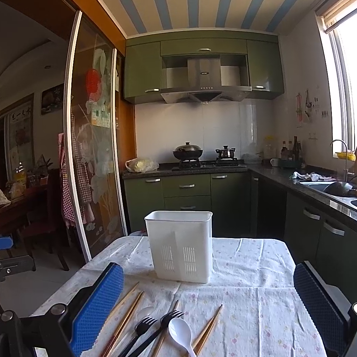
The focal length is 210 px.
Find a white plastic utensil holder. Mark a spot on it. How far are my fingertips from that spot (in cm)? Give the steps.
Where the fingertips would meet: at (207, 265), depth: about 12.9 cm
White plastic utensil holder: at (182, 249), depth: about 45.0 cm
Ahead = object depth - fingertip depth = 45.0 - 12.9 = 32.1 cm
Right of the fingertips: about -5.3 cm
Down from the fingertips: about 5.5 cm
Total distance = sqrt(ahead^2 + right^2 + down^2) = sqrt(32.1^2 + (-5.3)^2 + 5.5^2) = 33.0 cm
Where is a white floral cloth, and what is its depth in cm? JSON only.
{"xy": [259, 323], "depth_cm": 33.3}
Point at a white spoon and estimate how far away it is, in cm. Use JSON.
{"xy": [189, 345], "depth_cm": 28.8}
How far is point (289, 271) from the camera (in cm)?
48.4
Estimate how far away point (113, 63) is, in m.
1.581
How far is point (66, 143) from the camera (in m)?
1.035
